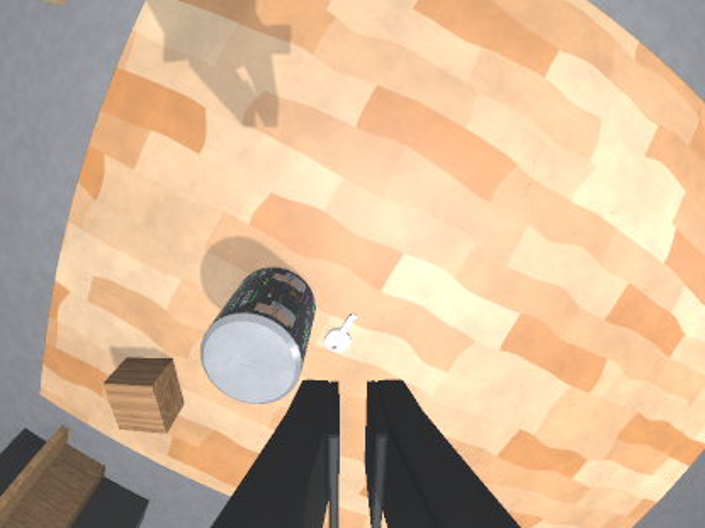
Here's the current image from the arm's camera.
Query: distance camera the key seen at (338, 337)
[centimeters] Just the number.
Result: 40.0
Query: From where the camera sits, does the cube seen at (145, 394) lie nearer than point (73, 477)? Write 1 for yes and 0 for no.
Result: 1
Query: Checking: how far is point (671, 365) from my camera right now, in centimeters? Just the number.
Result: 41.4
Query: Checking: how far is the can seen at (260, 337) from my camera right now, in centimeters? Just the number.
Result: 28.4
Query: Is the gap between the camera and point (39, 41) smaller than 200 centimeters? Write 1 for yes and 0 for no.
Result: 1
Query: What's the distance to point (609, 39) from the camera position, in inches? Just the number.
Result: 12.4
